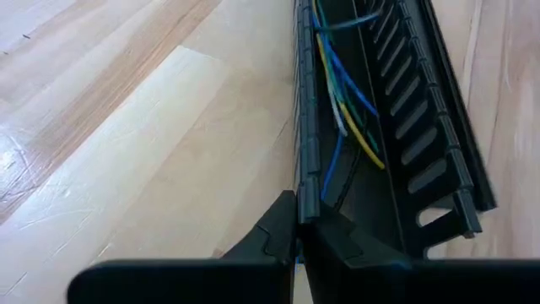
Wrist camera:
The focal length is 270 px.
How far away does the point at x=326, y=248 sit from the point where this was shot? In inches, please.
2.7 in

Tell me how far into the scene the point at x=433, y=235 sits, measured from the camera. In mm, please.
121 mm

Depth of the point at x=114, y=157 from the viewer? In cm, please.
15.6 cm

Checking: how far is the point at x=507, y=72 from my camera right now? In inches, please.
8.0 in

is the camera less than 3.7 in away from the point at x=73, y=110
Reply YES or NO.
NO

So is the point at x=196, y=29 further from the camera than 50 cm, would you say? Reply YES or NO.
NO

